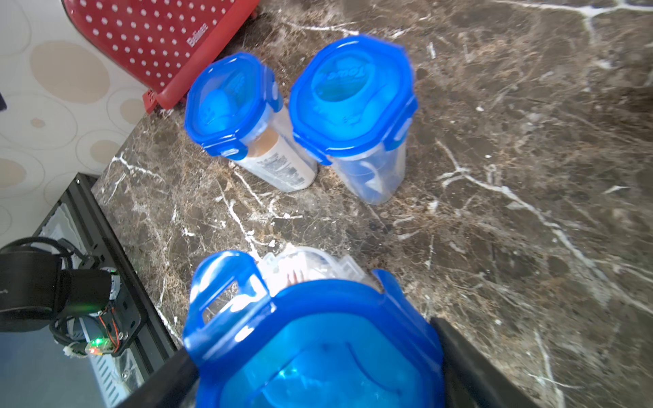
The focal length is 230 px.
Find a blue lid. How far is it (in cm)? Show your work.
Location: (234, 88)
Edge pixels: (200, 145), (261, 63)
Apparent span = √((261 − 200)² + (145 − 63)²) = 102 px
Actual span ≈ 8.1 cm
Depth = focal length × actual span ÷ apparent span = 230 × 8.1 ÷ 102 = 18.3 cm
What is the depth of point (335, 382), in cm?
7.7
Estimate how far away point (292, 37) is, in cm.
40.4
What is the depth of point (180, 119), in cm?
44.9
